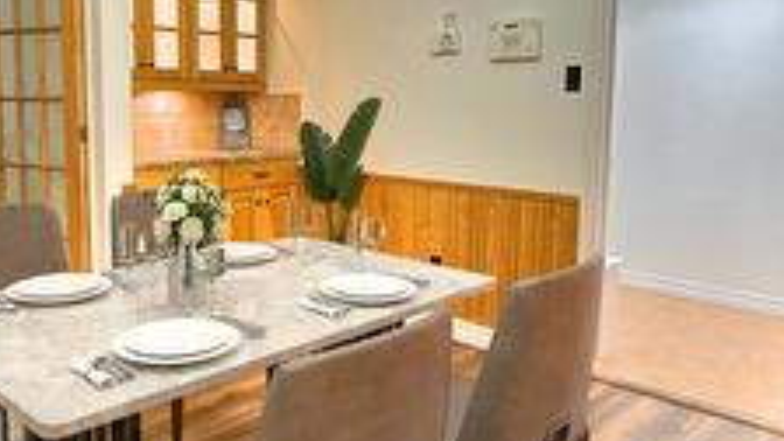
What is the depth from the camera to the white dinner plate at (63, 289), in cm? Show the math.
Edges: (1, 295), (112, 284)
Real size across the view ≈ 29.2 cm
Size in the image = √((112 - 1)² + (295 - 284)²) = 112 px
Focal length ≈ 700 px
Depth = focal length · real size / size in the image = 700 · 29.2 / 112 = 182.5 cm
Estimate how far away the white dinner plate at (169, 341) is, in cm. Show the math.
Edges: (112, 341), (242, 341)
Real size across the view ≈ 27.1 cm
Size in the image = 242 - 112 = 130 px
Depth = focal length · real size / size in the image = 700 · 27.1 / 130 = 145.9 cm
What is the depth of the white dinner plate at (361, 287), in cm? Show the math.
Edges: (316, 289), (419, 289)
Real size across the view ≈ 27.2 cm
Size in the image = 419 - 316 = 103 px
Depth = focal length · real size / size in the image = 700 · 27.2 / 103 = 184.9 cm
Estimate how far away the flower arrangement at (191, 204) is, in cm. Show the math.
Edges: (193, 168), (193, 249)
Real size across the view ≈ 20.4 cm
Size in the image = 249 - 168 = 81 px
Depth = focal length · real size / size in the image = 700 · 20.4 / 81 = 176.3 cm
